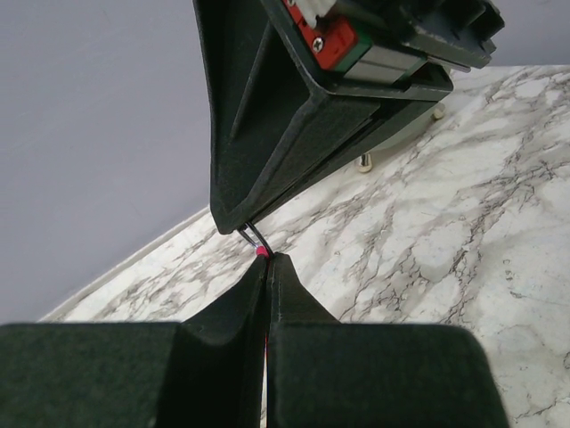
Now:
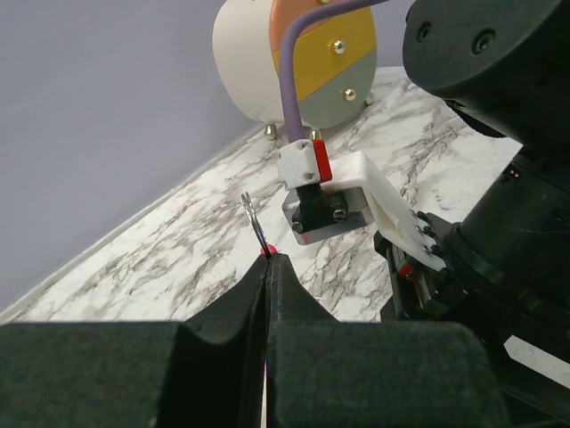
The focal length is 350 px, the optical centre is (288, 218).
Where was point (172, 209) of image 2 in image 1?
[202, 231]
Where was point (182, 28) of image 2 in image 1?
hidden
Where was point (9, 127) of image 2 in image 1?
[44, 144]
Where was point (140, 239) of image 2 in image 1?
[165, 262]
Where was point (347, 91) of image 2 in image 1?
hidden
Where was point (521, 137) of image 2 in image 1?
moved
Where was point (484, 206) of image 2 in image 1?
moved
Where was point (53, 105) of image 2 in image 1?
[87, 120]
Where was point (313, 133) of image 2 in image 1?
[360, 156]
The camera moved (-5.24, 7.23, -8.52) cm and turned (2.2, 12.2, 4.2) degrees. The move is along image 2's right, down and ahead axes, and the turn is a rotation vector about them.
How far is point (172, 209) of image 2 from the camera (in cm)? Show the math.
In image 1: (202, 231)
Lens distortion: small
Corrected for the turn = (202, 231) rotated by (-2.2, -12.2, -4.2) degrees = (119, 256)
Disparity in x = 119 - 172 = -53 px
Pixels from centre = 119 - 288 = -169 px
Depth = (focal length * move right - pixels from centre * move ahead) / disparity = (350 * (-5.24) - (-169) * (-8.52)) / (-53) = (-1834 - 1439.88) / (-53) = -3273.88 / (-53) = 61.8 cm
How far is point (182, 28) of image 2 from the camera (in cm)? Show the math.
In image 1: hidden, so can't triangulate
Depth ~ 62.7 cm
